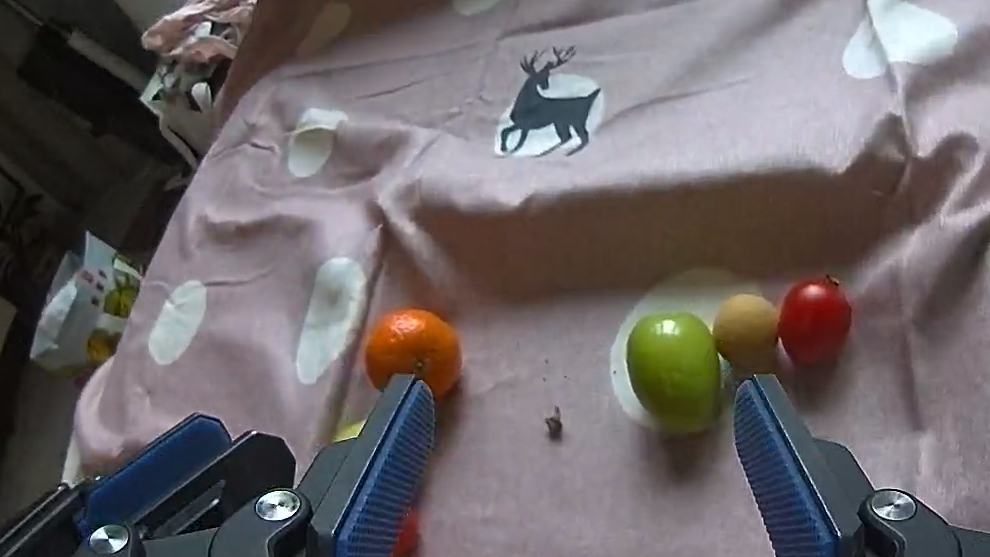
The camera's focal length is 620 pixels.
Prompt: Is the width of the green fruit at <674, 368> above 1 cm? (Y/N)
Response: Y.

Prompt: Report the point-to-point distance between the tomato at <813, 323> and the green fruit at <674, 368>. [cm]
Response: approx 5.1 cm

